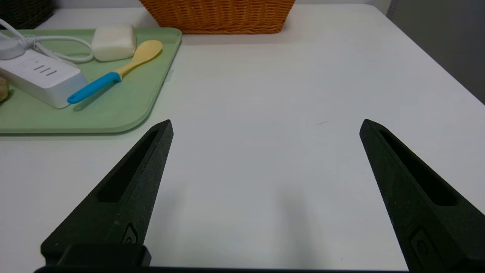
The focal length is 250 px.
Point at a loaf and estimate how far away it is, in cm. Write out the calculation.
Location: (3, 89)
Endpoints: (5, 79), (5, 99)
Apparent span = 99 − 79 = 20 px
Actual span ≈ 2.6 cm
Depth = focal length × actual span / apparent span = 250 × 2.6 / 20 = 32.5 cm
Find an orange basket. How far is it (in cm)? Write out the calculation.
Location: (218, 15)
Endpoints: (153, 17), (287, 17)
Apparent span = 287 − 153 = 134 px
Actual span ≈ 23.1 cm
Depth = focal length × actual span / apparent span = 250 × 23.1 / 134 = 43.1 cm
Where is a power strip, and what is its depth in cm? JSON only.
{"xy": [42, 75], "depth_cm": 29.0}
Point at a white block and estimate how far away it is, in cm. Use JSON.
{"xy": [113, 42], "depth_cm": 36.3}
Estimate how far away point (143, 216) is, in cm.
8.5
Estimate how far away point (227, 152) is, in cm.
24.6
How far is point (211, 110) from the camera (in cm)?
29.2
